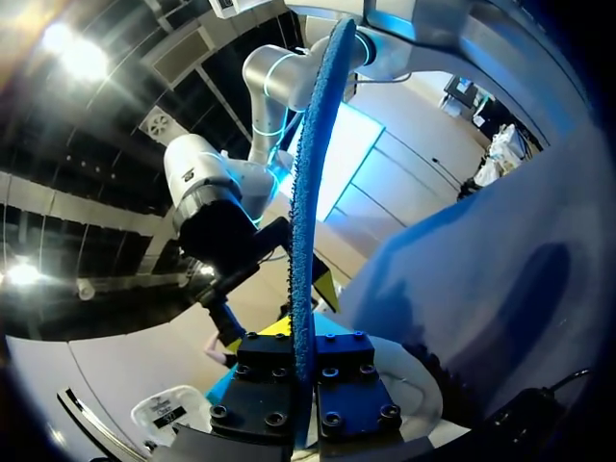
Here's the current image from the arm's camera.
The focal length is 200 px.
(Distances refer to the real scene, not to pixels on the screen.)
Q1. I'm wondering how far point (253, 293) is from point (185, 164).
A1. about 244 cm

Q2. Estimate depth: point (165, 279).
A2. about 512 cm

Q3. Need depth of point (310, 172) from the camera.
A3. about 6 cm

Q4. Measure the straight-line distance from point (165, 279) to point (198, 122).
A4. about 463 cm

Q5. Is point (249, 302) farther from the camera than point (474, 288), or is it the other way around?
A5. point (249, 302)

Q6. camera to point (185, 164) distance pls
A6. about 23 cm

Q7. which is nearer, point (198, 122) or point (253, 293)
A7. point (253, 293)

